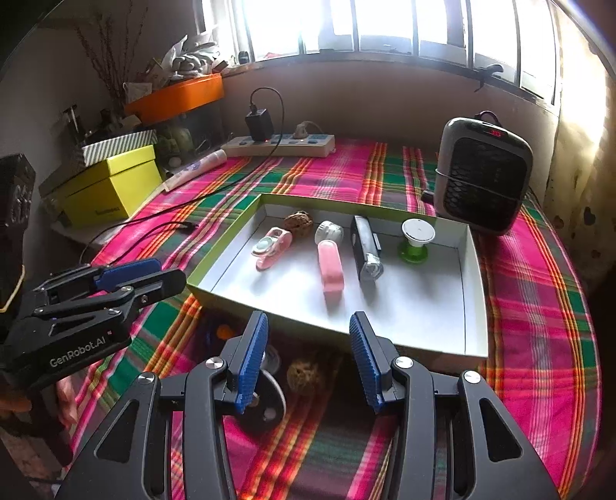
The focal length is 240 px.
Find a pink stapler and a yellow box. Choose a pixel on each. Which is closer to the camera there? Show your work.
Pink stapler: at (272, 245), depth ~ 22.9 cm
Yellow box: at (112, 188), depth ~ 31.5 cm
Compare the depths: 22.9 < 31.5
Closer to the camera: pink stapler
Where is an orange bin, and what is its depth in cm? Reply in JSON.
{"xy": [169, 101], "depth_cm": 38.9}
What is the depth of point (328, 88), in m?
0.462
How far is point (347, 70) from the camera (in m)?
0.419
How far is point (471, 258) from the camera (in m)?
0.184
